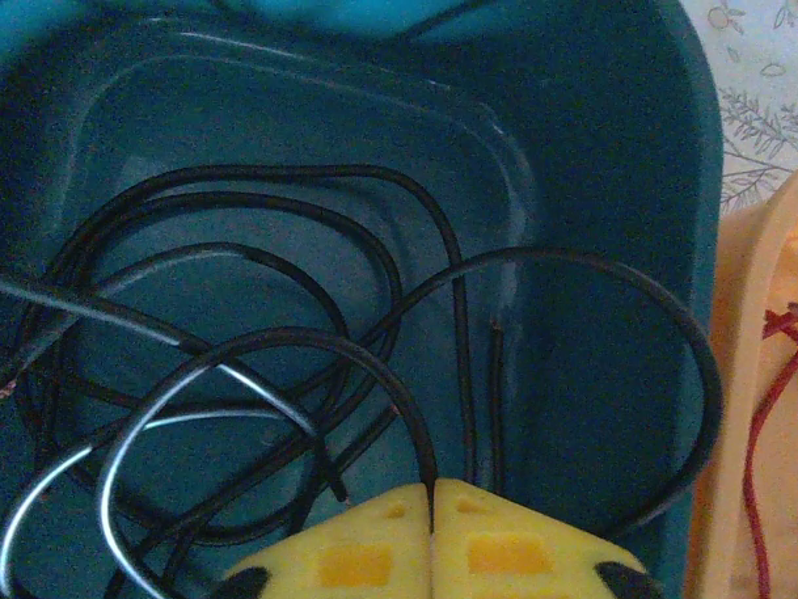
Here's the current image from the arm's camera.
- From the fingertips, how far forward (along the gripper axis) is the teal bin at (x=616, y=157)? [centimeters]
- 5.8 cm
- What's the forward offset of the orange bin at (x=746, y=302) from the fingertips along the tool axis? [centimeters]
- 2.6 cm
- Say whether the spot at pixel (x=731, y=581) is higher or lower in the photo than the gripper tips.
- Lower
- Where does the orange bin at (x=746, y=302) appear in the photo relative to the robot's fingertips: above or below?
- Above
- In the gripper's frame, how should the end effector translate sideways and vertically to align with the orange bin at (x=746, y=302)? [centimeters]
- Right: 6.6 cm and up: 3.0 cm
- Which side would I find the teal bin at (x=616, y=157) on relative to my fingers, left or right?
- Right
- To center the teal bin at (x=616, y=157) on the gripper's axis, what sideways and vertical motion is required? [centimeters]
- Right: 4.6 cm and up: 5.4 cm
